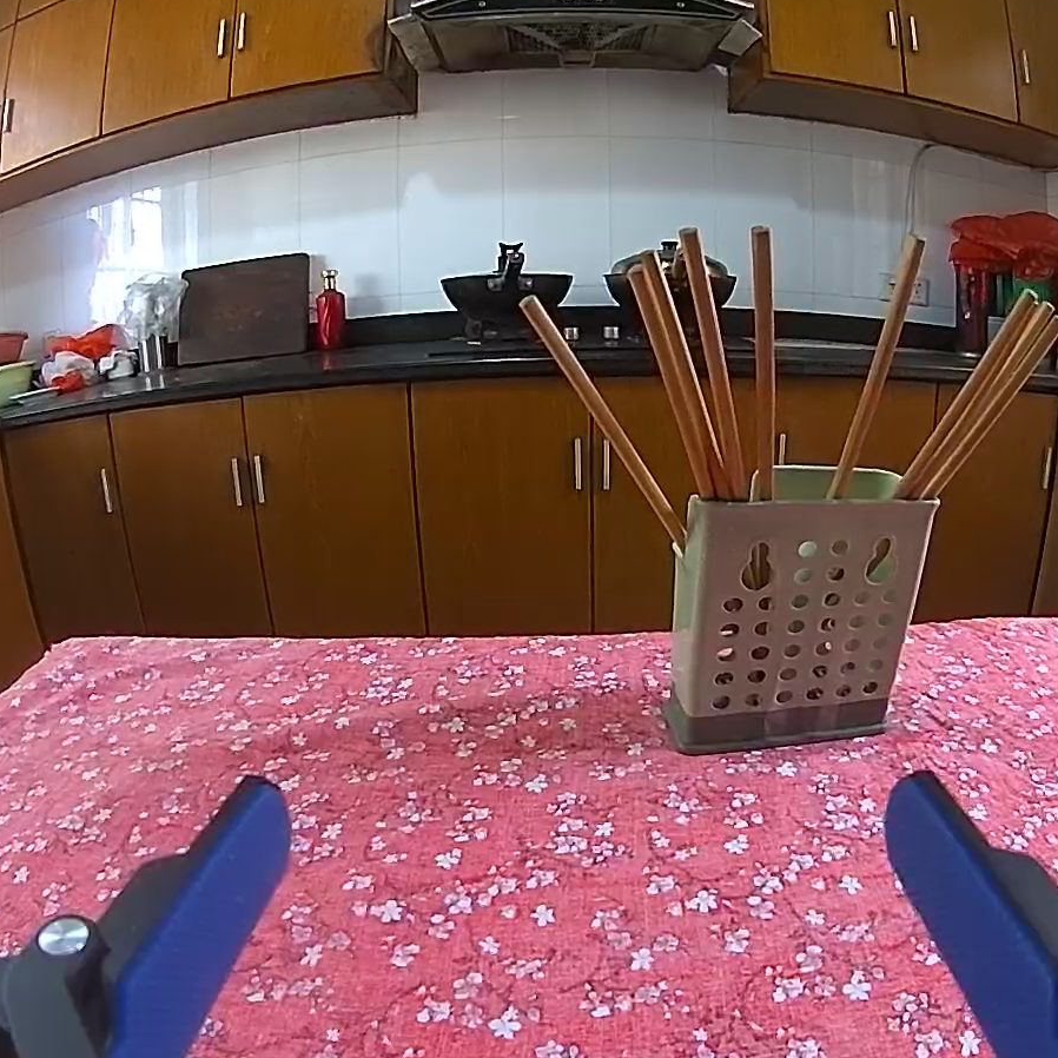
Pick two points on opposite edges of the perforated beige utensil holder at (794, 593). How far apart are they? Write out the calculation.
Real span ≈ 15.4 cm
Edges: (790, 742), (812, 467)
Span in the image = √((812 − 790)² + (742 − 467)²) = 276 px
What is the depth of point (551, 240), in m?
1.844
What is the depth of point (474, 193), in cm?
178.6
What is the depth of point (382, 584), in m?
1.574
